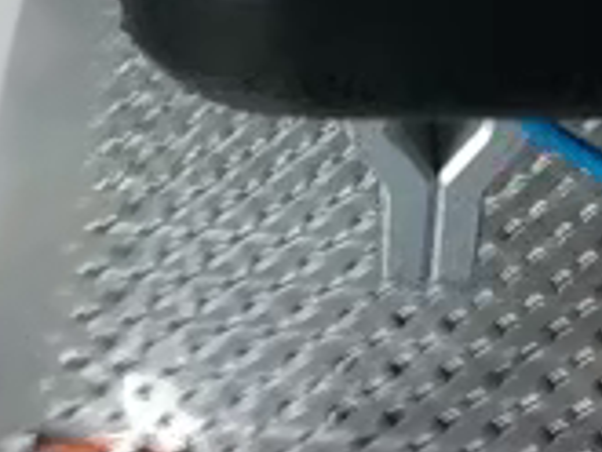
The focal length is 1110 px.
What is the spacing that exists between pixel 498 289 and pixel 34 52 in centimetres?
23.9

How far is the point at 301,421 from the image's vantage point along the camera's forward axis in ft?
1.428

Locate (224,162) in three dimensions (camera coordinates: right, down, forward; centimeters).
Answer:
(-3.3, -2.8, 47.9)

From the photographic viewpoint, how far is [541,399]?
421 mm

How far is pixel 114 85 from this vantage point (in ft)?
1.645

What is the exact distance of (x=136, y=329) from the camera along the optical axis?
46.0 centimetres

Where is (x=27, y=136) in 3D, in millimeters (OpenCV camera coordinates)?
(-122, -40, 500)

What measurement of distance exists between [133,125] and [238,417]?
14.0cm

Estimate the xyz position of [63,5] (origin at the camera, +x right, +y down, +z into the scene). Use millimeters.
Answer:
(-111, -104, 521)

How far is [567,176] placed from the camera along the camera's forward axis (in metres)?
0.449

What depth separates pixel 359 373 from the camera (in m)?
0.437

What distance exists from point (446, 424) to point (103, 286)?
0.154 metres

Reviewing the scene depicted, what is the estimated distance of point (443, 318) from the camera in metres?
0.439

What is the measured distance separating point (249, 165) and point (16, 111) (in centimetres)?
11.4

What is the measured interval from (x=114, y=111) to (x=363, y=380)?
167 millimetres

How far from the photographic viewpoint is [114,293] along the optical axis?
0.469 metres

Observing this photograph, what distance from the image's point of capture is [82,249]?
0.477 m

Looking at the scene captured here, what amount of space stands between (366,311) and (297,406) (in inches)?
1.82
